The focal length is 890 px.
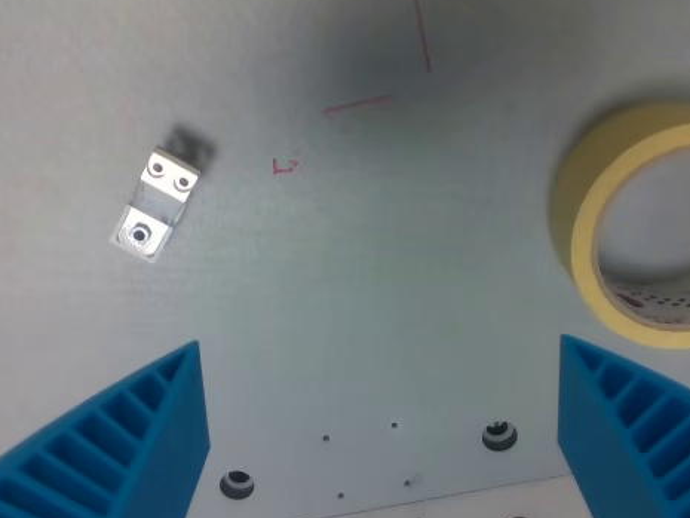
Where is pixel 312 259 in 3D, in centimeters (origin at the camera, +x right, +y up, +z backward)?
(-1.6, 0.0, -42.6)

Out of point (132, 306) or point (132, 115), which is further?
point (132, 306)

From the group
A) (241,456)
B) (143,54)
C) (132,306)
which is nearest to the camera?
(143,54)

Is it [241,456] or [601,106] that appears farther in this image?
[241,456]

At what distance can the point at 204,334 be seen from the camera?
442 millimetres

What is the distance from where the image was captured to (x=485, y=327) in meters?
0.439

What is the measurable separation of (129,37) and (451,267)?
176 mm

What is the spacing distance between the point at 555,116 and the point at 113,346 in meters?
0.237

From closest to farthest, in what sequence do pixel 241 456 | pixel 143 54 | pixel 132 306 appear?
pixel 143 54, pixel 132 306, pixel 241 456

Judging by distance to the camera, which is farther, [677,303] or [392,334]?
[392,334]

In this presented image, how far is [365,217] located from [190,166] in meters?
0.085

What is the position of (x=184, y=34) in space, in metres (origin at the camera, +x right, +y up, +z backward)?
(-0.068, 0.095, -0.389)

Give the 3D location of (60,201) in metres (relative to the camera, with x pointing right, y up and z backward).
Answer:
(-0.130, 0.026, -0.417)

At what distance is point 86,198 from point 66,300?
0.177ft

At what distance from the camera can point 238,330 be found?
440 mm

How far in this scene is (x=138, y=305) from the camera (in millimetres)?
436

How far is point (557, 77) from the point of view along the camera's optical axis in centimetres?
39.4

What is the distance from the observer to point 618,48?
38.9 centimetres

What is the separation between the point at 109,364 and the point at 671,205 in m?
0.281

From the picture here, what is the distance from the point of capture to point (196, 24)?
38.7 cm

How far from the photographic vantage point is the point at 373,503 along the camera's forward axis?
0.474 meters

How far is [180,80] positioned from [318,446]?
19.6 cm

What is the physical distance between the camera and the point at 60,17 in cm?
38.7
